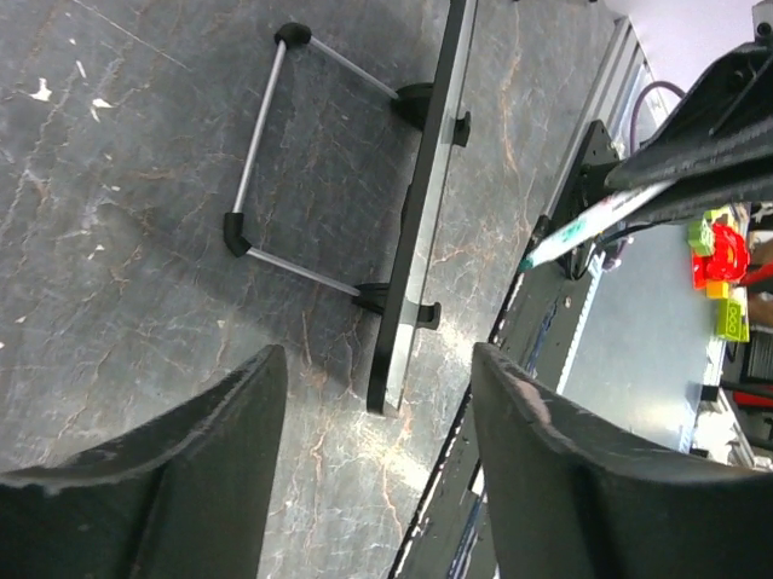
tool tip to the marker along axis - 8.2 centimeters
